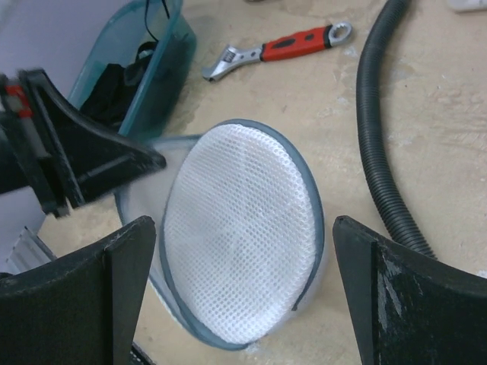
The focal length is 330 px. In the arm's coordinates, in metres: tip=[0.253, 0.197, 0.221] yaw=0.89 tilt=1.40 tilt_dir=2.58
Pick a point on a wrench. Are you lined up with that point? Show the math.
Wrench: pixel (276, 50)
Going straight down, the gripper lands at: (309, 256)
Offset right in the picture ≈ -0.070 m
Offset up in the picture ≈ 0.333 m
Picture right, in the arm's axes = (cos(yaw), sin(yaw)) = (cos(0.89), sin(0.89)) = (0.629, 0.777)
Picture up, in the arm's axes = (-sin(yaw), cos(yaw)) = (-0.777, 0.629)
Move = offset right × picture right + offset up × picture up = -0.070 × (0.629, 0.777) + 0.333 × (-0.777, 0.629) = (-0.303, 0.155) m
Target = tip + move = (0.253, 0.197) + (-0.303, 0.155) = (-0.050, 0.352) m
Length of the move = √((-0.303)² + 0.155²) = 0.340 m
Lined up (within 0.02 m)? 0.340 ≥ 0.02, so no
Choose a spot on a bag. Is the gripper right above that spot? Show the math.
Bag: pixel (242, 228)
Going straight down, the gripper lands at: (309, 256)
Offset right in the picture ≈ -0.051 m
Offset up in the picture ≈ 0.030 m
Picture right, in the arm's axes = (cos(yaw), sin(yaw)) = (cos(0.89), sin(0.89)) = (0.629, 0.777)
Picture up, in the arm's axes = (-sin(yaw), cos(yaw)) = (-0.777, 0.629)
Move = offset right × picture right + offset up × picture up = -0.051 × (0.629, 0.777) + 0.030 × (-0.777, 0.629) = (-0.055, -0.021) m
Target = tip + move = (0.253, 0.197) + (-0.055, -0.021) = (0.198, 0.176) m
Length of the move = √((-0.055)² + (-0.021)²) = 0.059 m
Lined up (within 0.02 m)? 0.059 ≥ 0.02, so no
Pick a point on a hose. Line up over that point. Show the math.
Hose: pixel (370, 137)
Going straight down, the gripper lands at: (309, 256)
Offset right in the picture ≈ 0.029 m
Offset up in the picture ≈ 0.145 m
Picture right, in the arm's axes = (cos(yaw), sin(yaw)) = (cos(0.89), sin(0.89)) = (0.629, 0.777)
Picture up, in the arm's axes = (-sin(yaw), cos(yaw)) = (-0.777, 0.629)
Move = offset right × picture right + offset up × picture up = 0.029 × (0.629, 0.777) + 0.145 × (-0.777, 0.629) = (-0.094, 0.114) m
Target = tip + move = (0.253, 0.197) + (-0.094, 0.114) = (0.159, 0.311) m
Length of the move = √((-0.094)² + 0.114²) = 0.148 m
Lined up to begin with (within 0.02 m)? 0.148 ≥ 0.02, so no
